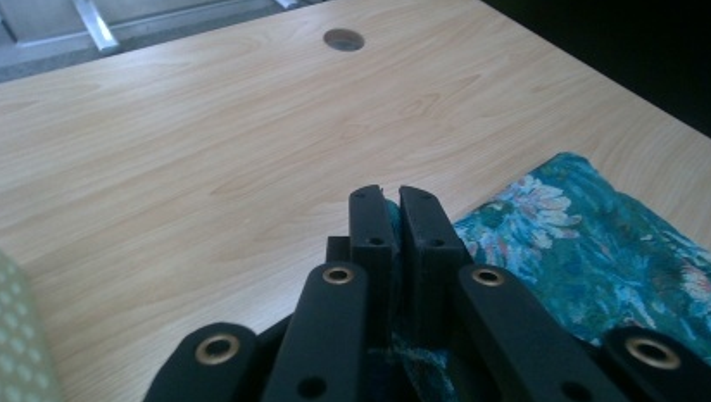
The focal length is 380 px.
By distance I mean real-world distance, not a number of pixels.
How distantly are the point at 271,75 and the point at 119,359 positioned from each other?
0.287 m

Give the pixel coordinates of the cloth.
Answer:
(594, 254)

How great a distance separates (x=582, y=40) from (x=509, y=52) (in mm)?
140

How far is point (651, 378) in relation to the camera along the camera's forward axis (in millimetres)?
52

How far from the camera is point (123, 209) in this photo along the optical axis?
27.3 centimetres

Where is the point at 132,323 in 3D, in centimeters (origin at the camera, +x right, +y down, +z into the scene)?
(-13.7, 7.5, 22.7)

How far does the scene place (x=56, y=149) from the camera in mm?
299

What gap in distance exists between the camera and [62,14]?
1.454 metres

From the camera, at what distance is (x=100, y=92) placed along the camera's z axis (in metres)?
0.344

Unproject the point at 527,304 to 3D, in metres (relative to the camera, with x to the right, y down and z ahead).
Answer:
(0.030, 0.018, 0.065)

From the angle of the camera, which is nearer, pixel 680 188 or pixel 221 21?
pixel 680 188

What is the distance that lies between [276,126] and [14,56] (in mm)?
1510

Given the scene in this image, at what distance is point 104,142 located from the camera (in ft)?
1.014

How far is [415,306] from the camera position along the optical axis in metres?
0.083

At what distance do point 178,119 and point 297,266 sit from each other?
0.182 metres

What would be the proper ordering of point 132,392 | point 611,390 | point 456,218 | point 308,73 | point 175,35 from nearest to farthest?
point 611,390, point 132,392, point 456,218, point 308,73, point 175,35

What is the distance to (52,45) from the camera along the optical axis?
52.67 inches

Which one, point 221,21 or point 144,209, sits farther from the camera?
point 221,21
